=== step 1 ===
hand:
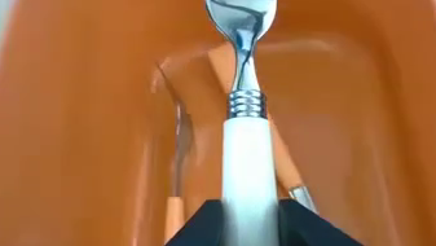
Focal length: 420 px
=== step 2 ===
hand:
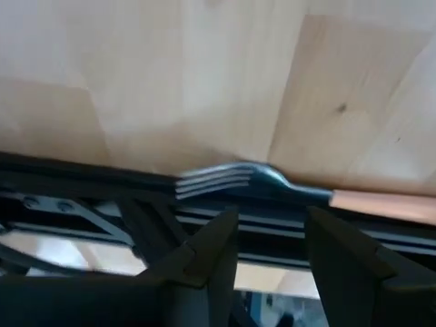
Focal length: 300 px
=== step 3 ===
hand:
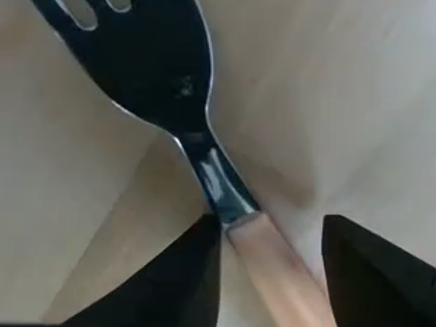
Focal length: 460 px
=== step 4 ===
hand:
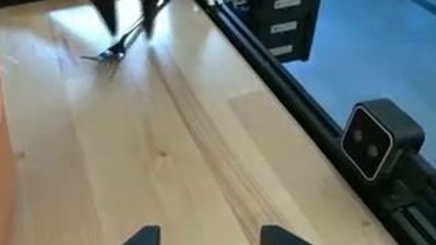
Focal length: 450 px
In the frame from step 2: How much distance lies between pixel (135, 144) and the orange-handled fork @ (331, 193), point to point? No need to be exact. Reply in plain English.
distance from pixel (135, 144) to the orange-handled fork @ (331, 193) is roughly 124 millimeters
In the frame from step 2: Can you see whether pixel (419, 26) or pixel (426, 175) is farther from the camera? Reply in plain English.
In terms of distance to the camera, between pixel (419, 26) and pixel (426, 175) the larger belongs to pixel (426, 175).
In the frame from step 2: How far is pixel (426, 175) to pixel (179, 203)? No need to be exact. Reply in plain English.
distance from pixel (426, 175) to pixel (179, 203) is roughly 151 millimeters
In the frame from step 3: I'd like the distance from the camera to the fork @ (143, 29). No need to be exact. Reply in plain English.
The range from the camera to the fork @ (143, 29) is 82 millimeters.
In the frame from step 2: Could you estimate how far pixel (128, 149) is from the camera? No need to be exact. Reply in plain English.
The distance from the camera to pixel (128, 149) is 181 millimeters.
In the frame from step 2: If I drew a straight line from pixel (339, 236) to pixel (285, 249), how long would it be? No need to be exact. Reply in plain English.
From pixel (339, 236) to pixel (285, 249) it is 134 millimeters.
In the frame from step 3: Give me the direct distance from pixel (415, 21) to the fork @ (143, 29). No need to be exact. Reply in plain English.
Pixel (415, 21) and the fork @ (143, 29) sit about 58 millimeters from each other.
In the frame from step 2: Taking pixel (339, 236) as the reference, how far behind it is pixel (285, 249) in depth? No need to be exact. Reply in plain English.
Along the optical axis, pixel (285, 249) is offset behind pixel (339, 236) by 127 millimeters.
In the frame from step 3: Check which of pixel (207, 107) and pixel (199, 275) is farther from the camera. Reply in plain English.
Between pixel (207, 107) and pixel (199, 275), the object deeper in the scene is pixel (207, 107).
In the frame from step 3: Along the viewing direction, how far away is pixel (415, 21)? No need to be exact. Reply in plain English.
The distance from the camera to pixel (415, 21) comes out to 96 millimeters.
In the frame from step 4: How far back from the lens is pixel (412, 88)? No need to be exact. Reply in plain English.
The distance from the camera to pixel (412, 88) comes out to 2002 millimeters.
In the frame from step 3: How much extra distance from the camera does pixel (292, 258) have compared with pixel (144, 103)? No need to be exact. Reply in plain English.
Along the optical axis, pixel (292, 258) is offset behind pixel (144, 103) by 26 millimeters.
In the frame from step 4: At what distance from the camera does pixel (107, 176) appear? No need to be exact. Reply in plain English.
Pixel (107, 176) has a depth from the camera of 348 millimeters.
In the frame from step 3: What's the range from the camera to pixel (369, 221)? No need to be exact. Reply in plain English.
From where the picture was taken, pixel (369, 221) is about 128 millimeters away.
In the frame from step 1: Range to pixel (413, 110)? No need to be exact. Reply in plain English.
The image puts pixel (413, 110) at a depth of 221 millimeters.
